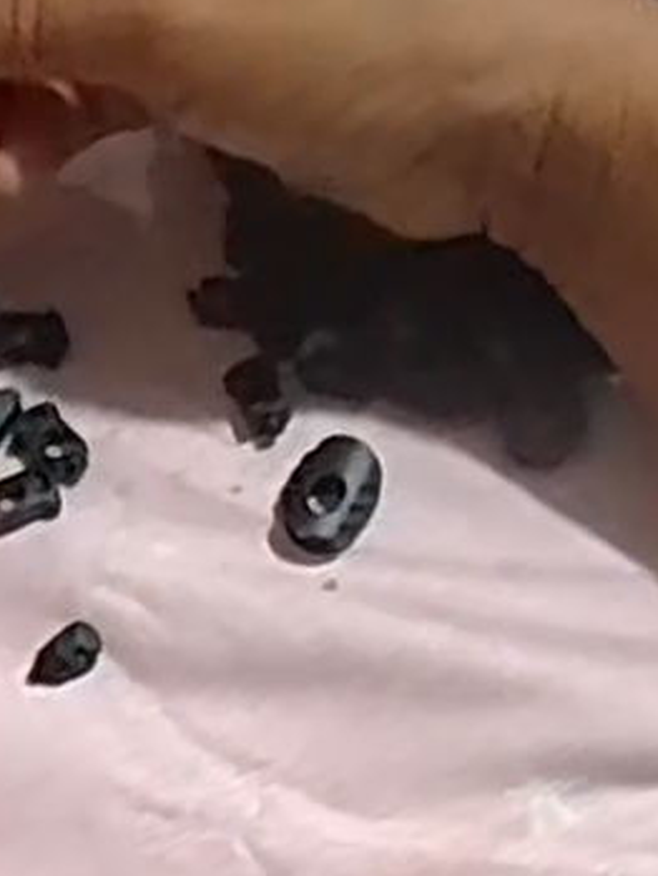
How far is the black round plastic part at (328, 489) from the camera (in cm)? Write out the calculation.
Opposite edges: (366, 444), (295, 549)
True size ≈ 2.4 cm
Apparent size = √((366 − 295)² + (549 − 444)²) = 127 px
Focal length ≈ 1690 px
Distance from the camera = focal length × true size ÷ apparent size = 1690 × 2.4 ÷ 127 = 31.9 cm
